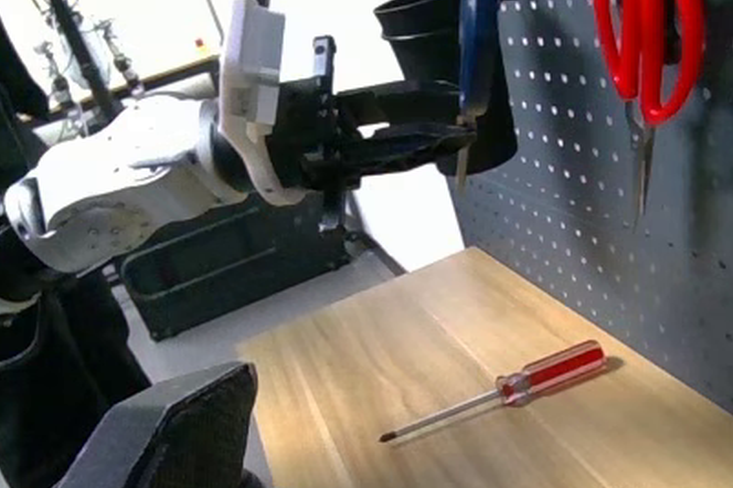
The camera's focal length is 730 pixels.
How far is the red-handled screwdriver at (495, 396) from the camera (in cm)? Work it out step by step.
True size ~ 17.7 cm
Endpoints: (387, 441), (601, 353)
Apparent size = sqrt((601 - 387)**2 + (441 - 353)**2) = 231 px
Distance from the camera = focal length * true size / apparent size = 730 * 17.7 / 231 = 55.9 cm
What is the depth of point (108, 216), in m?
0.40
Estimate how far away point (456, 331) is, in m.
0.67
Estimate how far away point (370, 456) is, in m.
0.53
